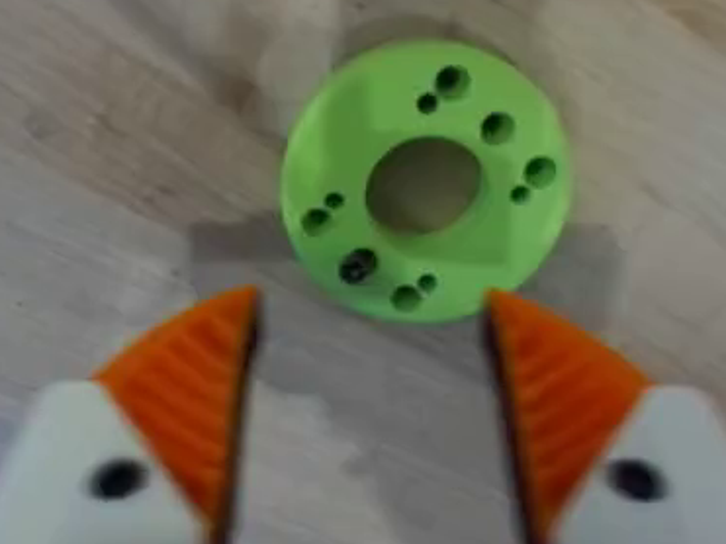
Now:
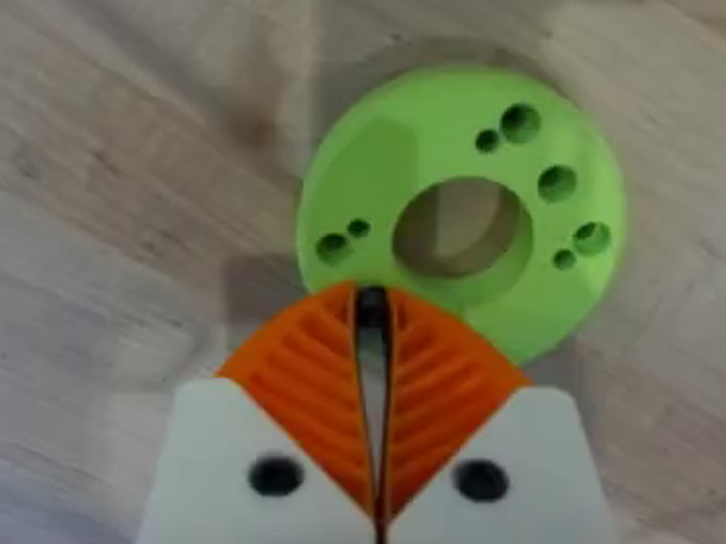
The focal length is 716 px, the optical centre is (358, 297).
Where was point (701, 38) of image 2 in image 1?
[634, 1]
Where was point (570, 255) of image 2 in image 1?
[522, 204]
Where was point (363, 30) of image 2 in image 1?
[332, 0]
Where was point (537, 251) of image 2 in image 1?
[493, 202]
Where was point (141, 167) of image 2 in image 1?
[140, 127]
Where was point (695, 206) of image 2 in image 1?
[638, 155]
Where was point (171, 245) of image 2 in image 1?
[167, 199]
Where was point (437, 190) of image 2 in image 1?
[404, 144]
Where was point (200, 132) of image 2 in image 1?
[191, 94]
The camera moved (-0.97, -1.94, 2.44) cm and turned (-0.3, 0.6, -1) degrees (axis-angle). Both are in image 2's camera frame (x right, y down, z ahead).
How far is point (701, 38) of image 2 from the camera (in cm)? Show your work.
Match in image 1: (634, 1)
Lens distortion: small
Without the rotation = (634, 1) rotated by (0.3, -0.6, 1) degrees = (631, 3)
Disparity in x = 631 - 701 = -70 px
Pixels from centre = 631 - 358 = 273 px
Depth = (focal length * move right - pixels from centre * move ahead) / disparity = (716 * (-0.97) - 273 * 2.44) / (-70) = (-694.52 - 666.12) / (-70) = -1360.64 / (-70) = 19.4 cm
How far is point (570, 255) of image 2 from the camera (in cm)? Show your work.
Match in image 1: (522, 204)
Lens distortion: small
Without the rotation = (522, 204) rotated by (0.3, -0.6, 1) degrees = (516, 203)
Disparity in x = 516 - 570 = -54 px
Pixels from centre = 516 - 358 = 158 px
Depth = (focal length * move right - pixels from centre * move ahead) / disparity = (716 * (-0.97) - 158 * 2.44) / (-54) = (-694.52 - 385.52) / (-54) = -1080.04 / (-54) = 20.0 cm
